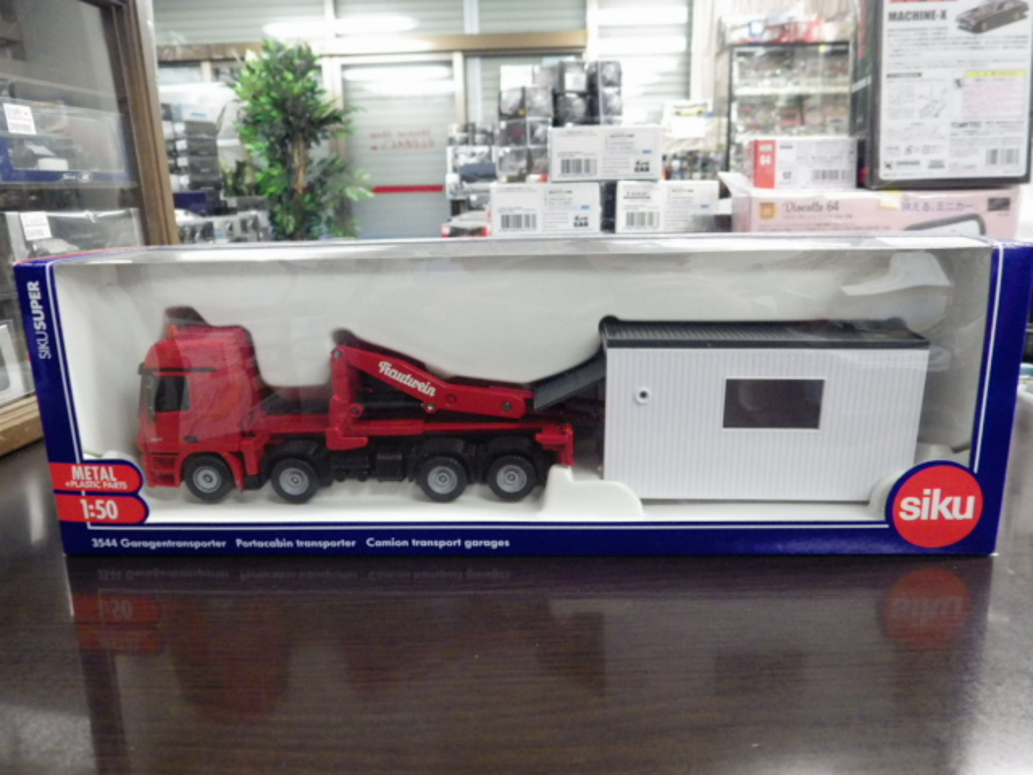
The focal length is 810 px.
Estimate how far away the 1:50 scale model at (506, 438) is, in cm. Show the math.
Opposite edges: (137, 403), (918, 423)
Physical span: about 35.2 cm
Apparent span = sqrt((918 - 137)^2 + (423 - 403)^2) = 781 px
Distance = focal length * physical span / apparent span = 810 * 35.2 / 781 = 36.5 cm
